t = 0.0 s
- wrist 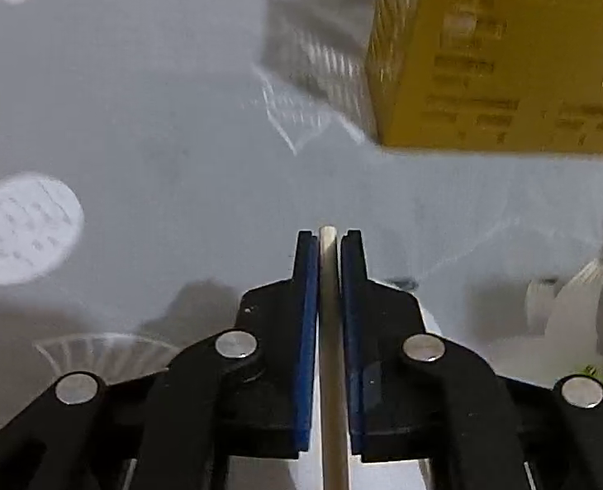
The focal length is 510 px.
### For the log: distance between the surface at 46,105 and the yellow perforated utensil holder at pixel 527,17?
~24.0 cm.

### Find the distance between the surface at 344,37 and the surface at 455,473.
~28.7 cm.

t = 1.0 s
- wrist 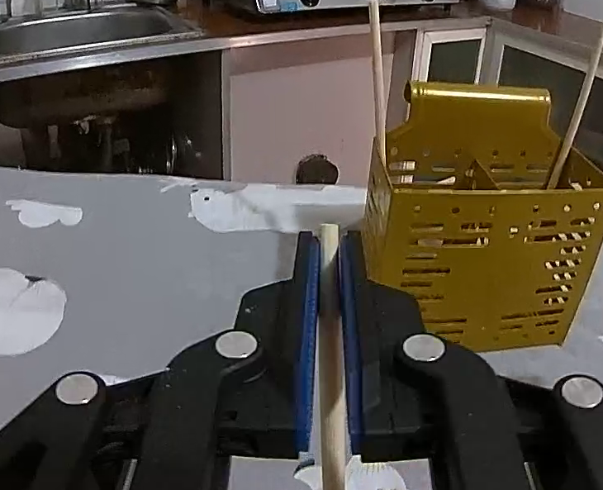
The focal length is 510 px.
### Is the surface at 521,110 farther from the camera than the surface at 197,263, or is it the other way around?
The surface at 197,263.

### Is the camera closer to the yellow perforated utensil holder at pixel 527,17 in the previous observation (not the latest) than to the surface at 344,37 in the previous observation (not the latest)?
Yes.

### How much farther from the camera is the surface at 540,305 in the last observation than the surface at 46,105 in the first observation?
8.2 cm.

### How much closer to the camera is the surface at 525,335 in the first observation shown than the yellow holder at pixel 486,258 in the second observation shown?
10.3 cm.

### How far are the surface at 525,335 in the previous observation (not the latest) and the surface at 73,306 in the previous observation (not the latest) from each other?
~17.6 cm.

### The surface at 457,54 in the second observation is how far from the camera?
~141.5 cm.

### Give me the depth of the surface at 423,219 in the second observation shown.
~27.7 cm.

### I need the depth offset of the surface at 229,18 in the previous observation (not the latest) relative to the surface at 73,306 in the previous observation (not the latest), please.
~10.8 cm.

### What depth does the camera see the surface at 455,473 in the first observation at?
~5.3 cm.

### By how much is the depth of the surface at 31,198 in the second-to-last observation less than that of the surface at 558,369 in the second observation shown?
11.6 cm.

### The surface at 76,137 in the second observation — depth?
~131.4 cm.

